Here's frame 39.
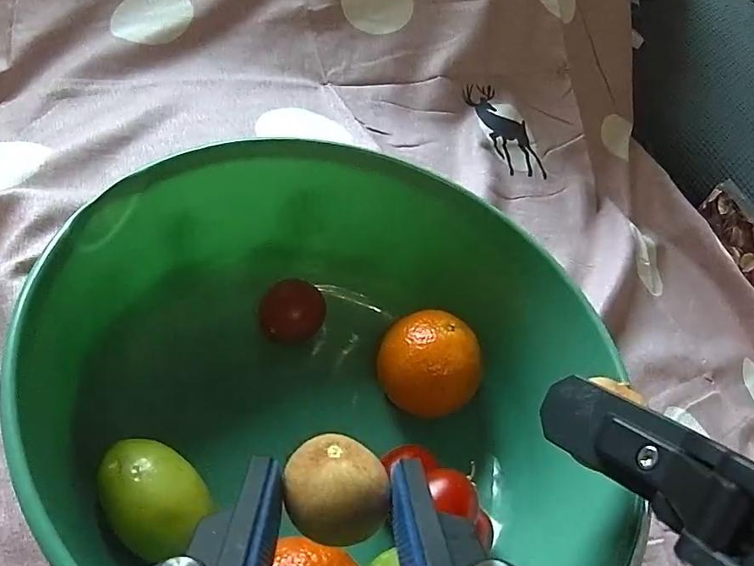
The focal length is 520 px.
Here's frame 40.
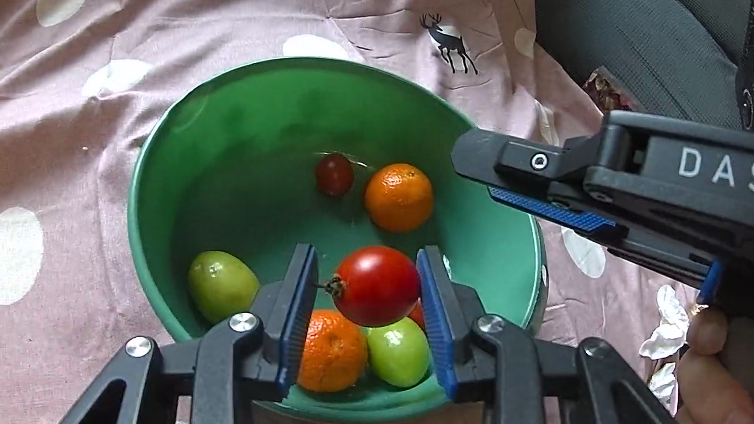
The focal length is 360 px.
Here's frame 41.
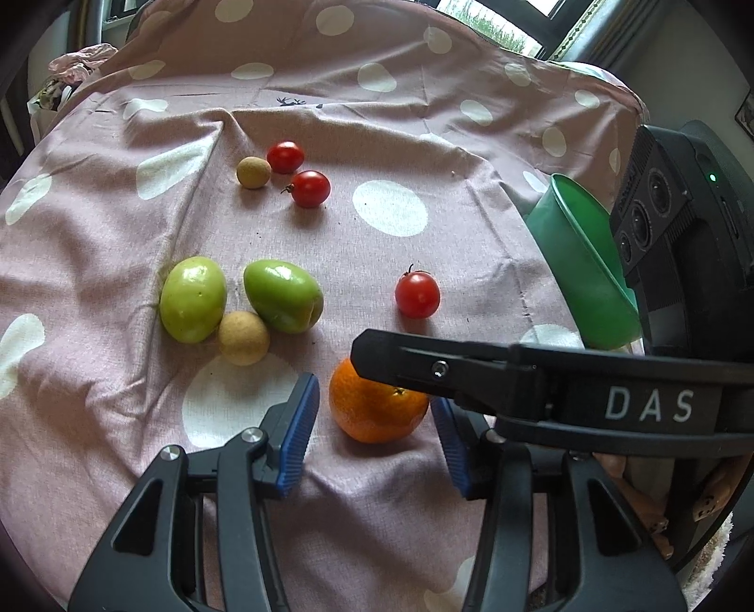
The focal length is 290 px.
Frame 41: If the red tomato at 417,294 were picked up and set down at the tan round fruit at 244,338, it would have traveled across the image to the left.
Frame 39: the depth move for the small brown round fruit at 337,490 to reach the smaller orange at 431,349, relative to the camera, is farther
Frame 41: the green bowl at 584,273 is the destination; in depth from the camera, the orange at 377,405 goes farther
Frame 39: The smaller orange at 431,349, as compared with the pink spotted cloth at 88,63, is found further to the right in the image.
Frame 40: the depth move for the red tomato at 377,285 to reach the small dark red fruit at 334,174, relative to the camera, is farther
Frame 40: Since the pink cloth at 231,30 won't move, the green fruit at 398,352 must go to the left in the image to meet it.
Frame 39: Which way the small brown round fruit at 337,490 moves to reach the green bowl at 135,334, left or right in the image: left.
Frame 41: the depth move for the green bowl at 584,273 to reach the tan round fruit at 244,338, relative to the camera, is closer
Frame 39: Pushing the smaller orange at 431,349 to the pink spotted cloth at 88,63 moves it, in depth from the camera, farther
